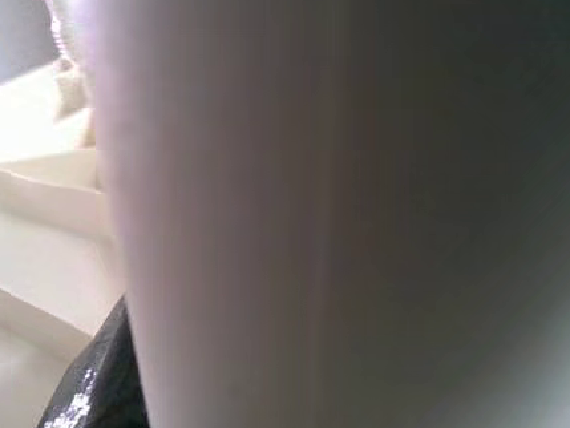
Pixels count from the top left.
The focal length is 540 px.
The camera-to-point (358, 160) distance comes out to 45 mm.
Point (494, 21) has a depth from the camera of 41 mm.
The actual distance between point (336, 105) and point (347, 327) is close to 21 mm.
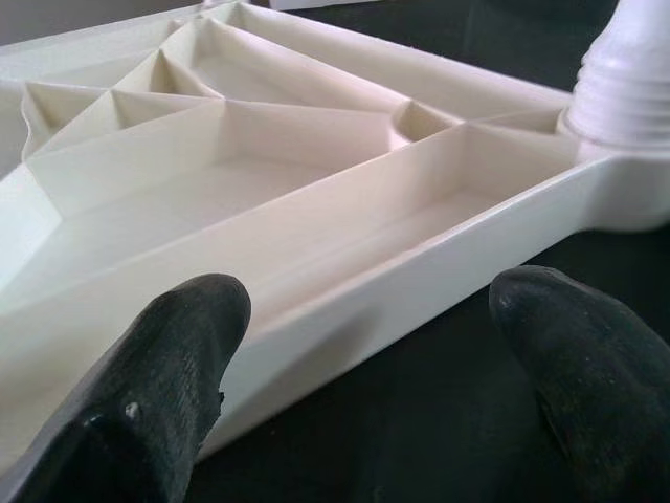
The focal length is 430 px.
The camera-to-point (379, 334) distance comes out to 124 mm.
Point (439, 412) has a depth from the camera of 113 mm.
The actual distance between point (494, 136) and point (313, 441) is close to 136 mm.
